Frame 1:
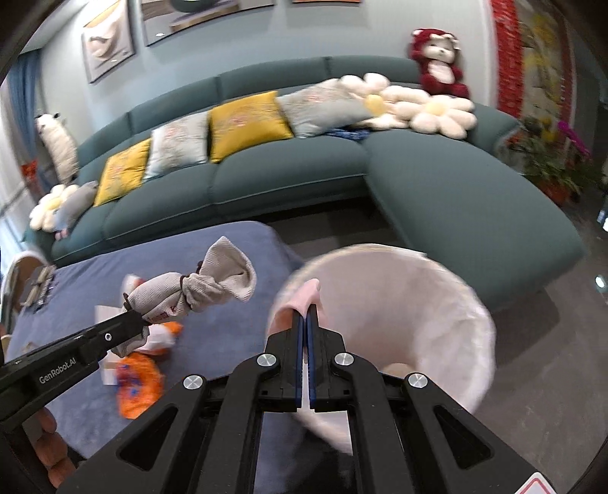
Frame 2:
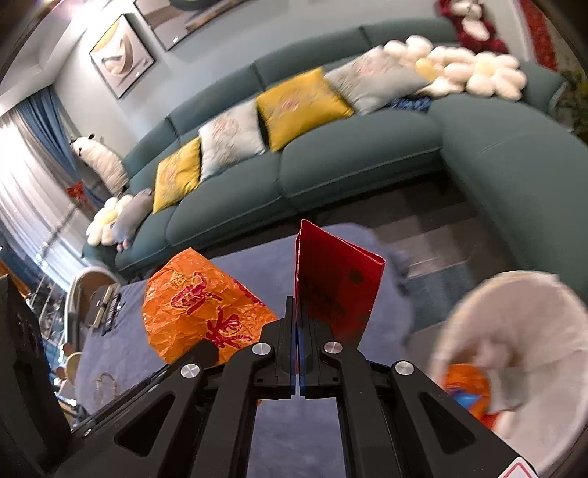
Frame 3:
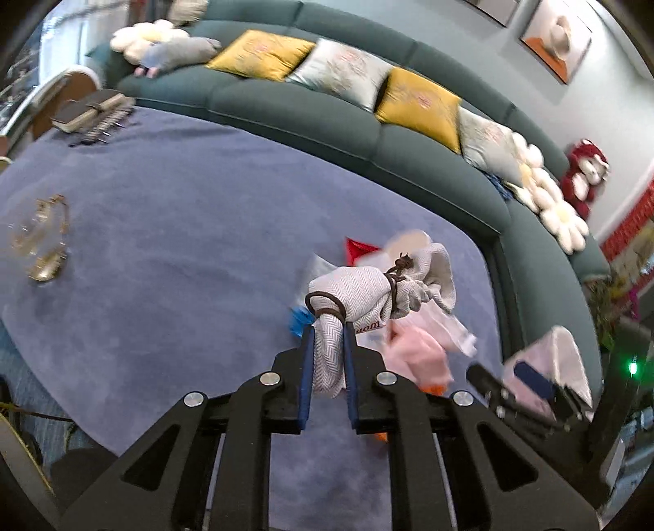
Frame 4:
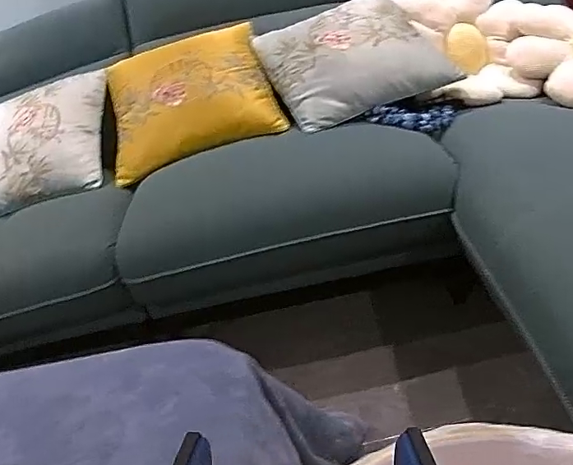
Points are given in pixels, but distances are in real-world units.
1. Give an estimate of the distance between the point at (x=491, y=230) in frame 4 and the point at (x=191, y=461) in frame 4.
I'd say 0.779 m.
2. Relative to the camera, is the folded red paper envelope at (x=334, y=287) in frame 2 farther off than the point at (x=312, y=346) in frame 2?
Yep
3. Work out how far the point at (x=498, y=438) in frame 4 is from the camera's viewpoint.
Approximately 0.269 m.
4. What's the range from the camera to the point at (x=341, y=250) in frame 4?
I'd say 0.991 m.
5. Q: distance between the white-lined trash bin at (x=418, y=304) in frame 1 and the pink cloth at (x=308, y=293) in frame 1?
Estimated: 0.262 m.
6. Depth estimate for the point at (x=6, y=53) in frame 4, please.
I'd say 1.399 m.
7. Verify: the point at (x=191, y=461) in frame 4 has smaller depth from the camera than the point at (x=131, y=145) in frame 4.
Yep
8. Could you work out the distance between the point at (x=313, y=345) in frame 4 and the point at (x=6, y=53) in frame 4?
They're about 1.315 m apart.
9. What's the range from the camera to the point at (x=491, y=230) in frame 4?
Around 0.794 m.
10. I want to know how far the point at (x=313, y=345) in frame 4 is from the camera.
Around 1.139 m.
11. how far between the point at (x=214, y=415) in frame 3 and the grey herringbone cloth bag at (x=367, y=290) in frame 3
The distance is about 0.102 m.
